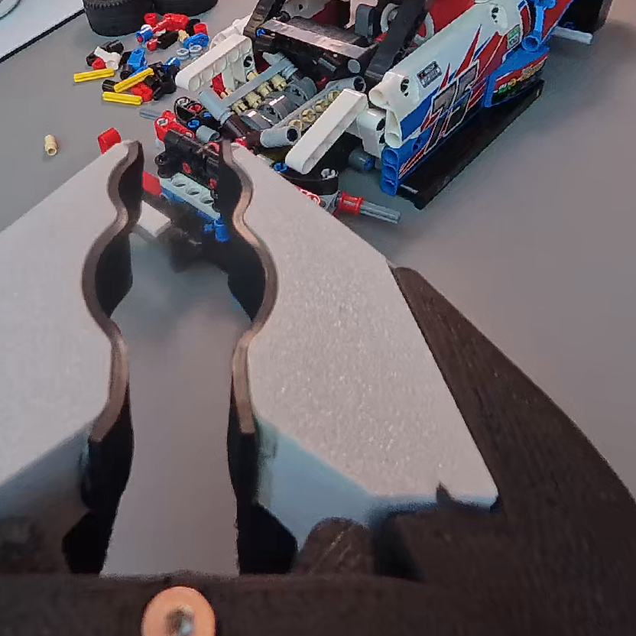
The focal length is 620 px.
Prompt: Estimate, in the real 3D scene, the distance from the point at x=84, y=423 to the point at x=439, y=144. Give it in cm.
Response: 22.2

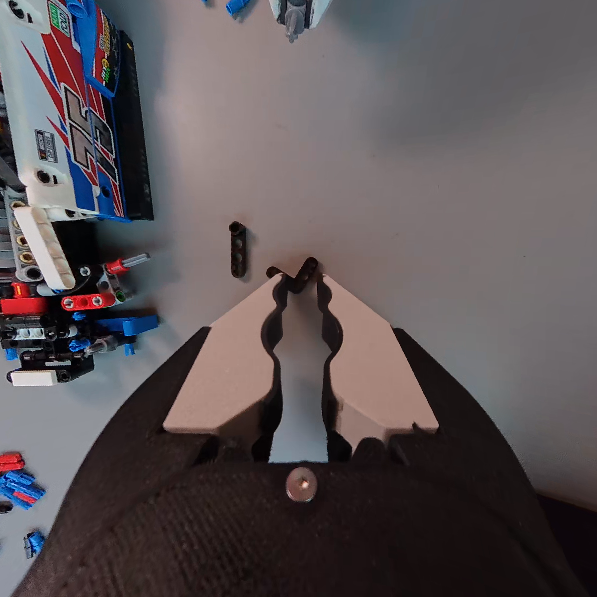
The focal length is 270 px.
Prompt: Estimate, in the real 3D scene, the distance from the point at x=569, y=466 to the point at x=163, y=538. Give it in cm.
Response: 22.0

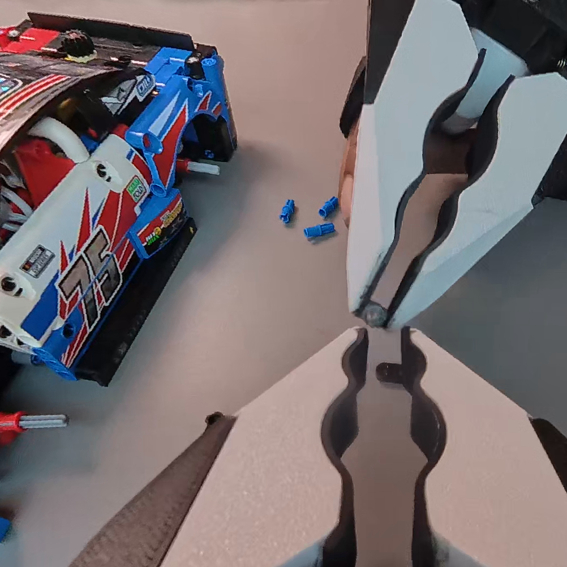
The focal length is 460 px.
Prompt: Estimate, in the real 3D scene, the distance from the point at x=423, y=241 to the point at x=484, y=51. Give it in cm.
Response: 9.1

